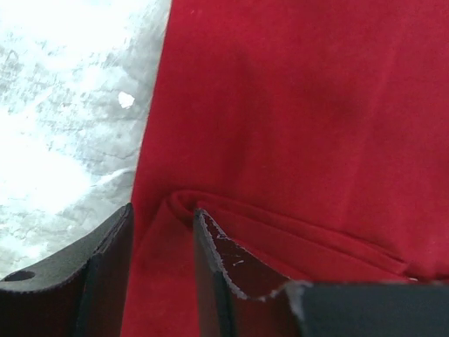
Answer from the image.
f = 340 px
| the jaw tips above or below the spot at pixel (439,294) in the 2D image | above |
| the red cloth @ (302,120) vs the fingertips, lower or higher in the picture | higher |
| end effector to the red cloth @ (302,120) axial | 4.0cm |
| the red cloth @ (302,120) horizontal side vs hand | right |
